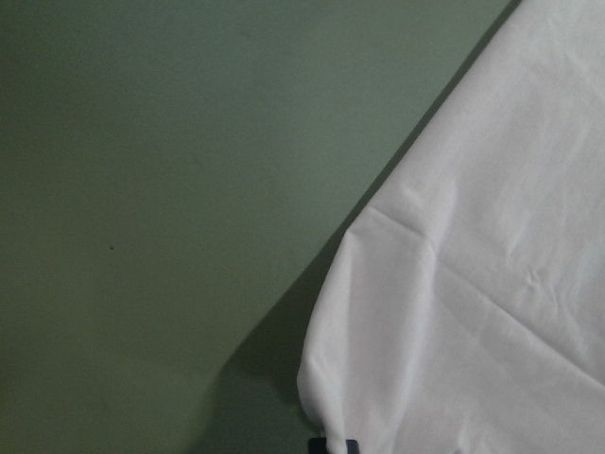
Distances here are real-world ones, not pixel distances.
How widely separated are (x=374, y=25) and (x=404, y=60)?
0.02 meters

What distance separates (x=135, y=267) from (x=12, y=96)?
0.10m

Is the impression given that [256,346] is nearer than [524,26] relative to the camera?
Yes

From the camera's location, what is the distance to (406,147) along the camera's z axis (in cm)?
20.9

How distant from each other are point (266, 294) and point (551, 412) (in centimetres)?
13.8

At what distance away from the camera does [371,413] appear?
7.40 inches

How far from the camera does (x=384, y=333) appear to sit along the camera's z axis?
0.20 metres

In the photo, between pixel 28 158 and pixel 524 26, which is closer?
pixel 28 158

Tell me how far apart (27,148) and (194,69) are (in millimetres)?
83

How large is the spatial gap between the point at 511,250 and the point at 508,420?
0.08 meters

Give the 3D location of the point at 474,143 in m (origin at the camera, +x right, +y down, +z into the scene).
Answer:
(0.082, -0.041, 0.210)

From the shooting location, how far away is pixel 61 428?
0.18 meters

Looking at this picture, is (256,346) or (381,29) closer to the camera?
(256,346)

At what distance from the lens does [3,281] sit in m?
0.19

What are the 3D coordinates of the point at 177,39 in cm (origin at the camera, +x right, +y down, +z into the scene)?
(-6.0, -9.0, 20.8)

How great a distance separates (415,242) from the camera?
0.20m

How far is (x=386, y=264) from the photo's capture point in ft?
0.66

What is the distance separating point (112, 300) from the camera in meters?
0.19

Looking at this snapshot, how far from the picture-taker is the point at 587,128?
0.22m

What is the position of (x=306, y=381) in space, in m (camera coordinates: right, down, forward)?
(0.001, 0.057, 0.164)

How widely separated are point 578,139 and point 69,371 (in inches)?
10.11
